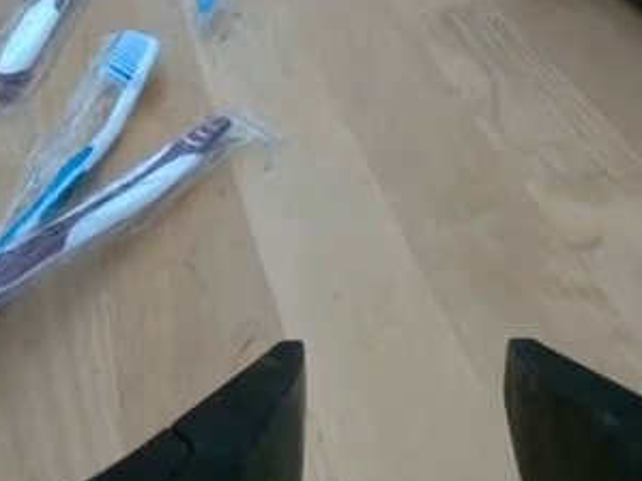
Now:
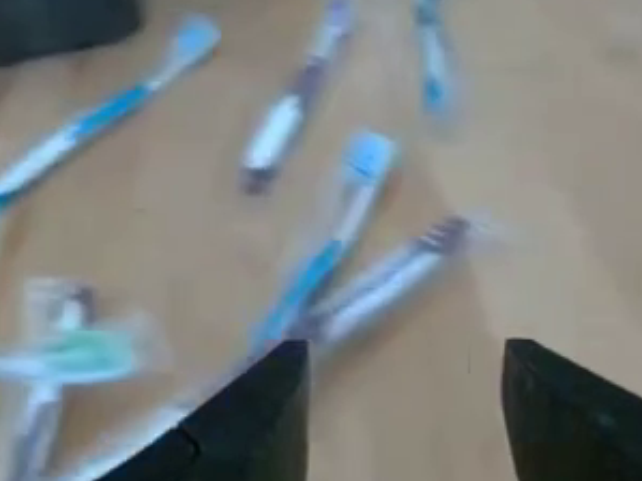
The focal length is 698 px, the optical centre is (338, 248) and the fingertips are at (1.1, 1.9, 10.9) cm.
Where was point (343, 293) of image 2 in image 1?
[91, 200]
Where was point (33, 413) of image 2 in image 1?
out of view
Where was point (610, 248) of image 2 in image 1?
[372, 142]
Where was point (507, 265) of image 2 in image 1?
[269, 162]
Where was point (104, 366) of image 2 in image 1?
out of view
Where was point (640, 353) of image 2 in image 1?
[394, 238]
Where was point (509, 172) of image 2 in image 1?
[278, 71]
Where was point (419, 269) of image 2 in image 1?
[176, 171]
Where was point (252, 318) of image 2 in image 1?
out of view
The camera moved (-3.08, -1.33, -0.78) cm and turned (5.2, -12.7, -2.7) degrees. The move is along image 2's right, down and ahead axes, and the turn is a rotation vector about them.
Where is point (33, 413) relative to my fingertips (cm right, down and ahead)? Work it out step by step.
Match in image 1: out of view, so can't triangulate
Depth by eye ≈ 22.2 cm
Right of the camera = (x − centre x) × depth ÷ focal length = (33 − 338) × 22.2 ÷ 698 = -9.7 cm
Down from the camera = (y − centre y) × depth ÷ focal length = (413 − 248) × 22.2 ÷ 698 = 5.2 cm
From the fingertips = (right, down, depth) − fingertips = (-9.7, 5.2, 22.2) − (1.1, 1.9, 10.9) = (-10.8, 3.3, 11.3) cm
If I closed now, would that point be between the fingertips? no
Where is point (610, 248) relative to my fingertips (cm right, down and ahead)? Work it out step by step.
Match in image 1: (372, 142)
Lens distortion: small
Without the rotation = (372, 142) rotated by (-5.2, 12.7, 2.7) degrees = (534, 209)
Parallax in x = 534 − 610 = -76 px
Pixels from centre = 534 − 338 = 196 px
Depth = (focal length × move right − pixels from centre × move ahead) ÷ parallax = (698 × (-3.08) − 196 × (-0.78)) ÷ (-76) = (-2149.84 − (-152.88)) ÷ (-76) = -1996.96 ÷ (-76) = 26.3 cm
Right of the camera = (x − centre x) × depth ÷ focal length = (610 − 338) × 26.3 ÷ 698 = 10.2 cm
Down from the camera = (y − centre y) × depth ÷ focal length = (248 − 248) × 26.3 ÷ 698 = 0.0 cm
From the fingertips = (right, down, depth) − fingertips = (10.2, 0.0, 26.3) − (1.1, 1.9, 10.9) = (9.1, -1.9, 15.4) cm
If I closed now, would that point be between the fingertips? no
